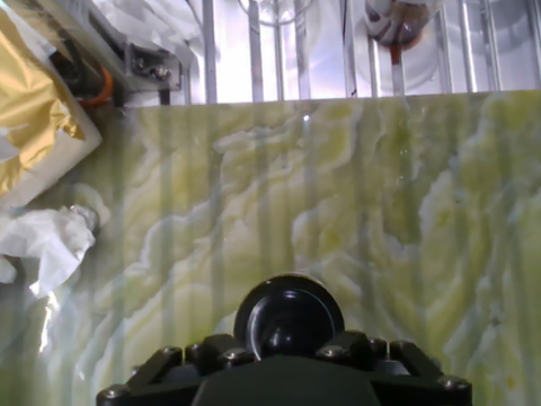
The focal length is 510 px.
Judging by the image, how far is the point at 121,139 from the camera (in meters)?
0.433

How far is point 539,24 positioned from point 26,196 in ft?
1.455

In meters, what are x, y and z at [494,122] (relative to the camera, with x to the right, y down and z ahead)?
(0.186, -0.067, 0.417)

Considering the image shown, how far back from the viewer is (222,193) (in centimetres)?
42.2

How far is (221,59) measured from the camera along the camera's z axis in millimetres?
441

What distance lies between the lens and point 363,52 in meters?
0.434

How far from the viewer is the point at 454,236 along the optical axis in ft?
1.331

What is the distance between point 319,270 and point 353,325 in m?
0.051

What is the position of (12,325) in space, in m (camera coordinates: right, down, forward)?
(-0.204, 0.097, 0.417)

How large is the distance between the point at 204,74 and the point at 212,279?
0.569ft

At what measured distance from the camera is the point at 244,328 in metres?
0.284

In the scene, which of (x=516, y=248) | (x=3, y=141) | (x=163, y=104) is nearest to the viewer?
(x=3, y=141)

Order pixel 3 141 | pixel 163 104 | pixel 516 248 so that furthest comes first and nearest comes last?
pixel 163 104 → pixel 516 248 → pixel 3 141

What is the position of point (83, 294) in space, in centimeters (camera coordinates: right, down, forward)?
(-14.9, 7.3, 41.7)

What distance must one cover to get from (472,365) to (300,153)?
216mm

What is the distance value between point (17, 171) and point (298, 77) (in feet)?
0.757

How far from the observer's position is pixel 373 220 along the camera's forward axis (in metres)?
0.412

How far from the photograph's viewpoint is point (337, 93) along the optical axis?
43.0 cm

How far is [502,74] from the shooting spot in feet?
1.392

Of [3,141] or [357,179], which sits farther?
[357,179]

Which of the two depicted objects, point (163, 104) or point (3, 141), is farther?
point (163, 104)

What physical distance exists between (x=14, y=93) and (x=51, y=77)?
0.090 feet
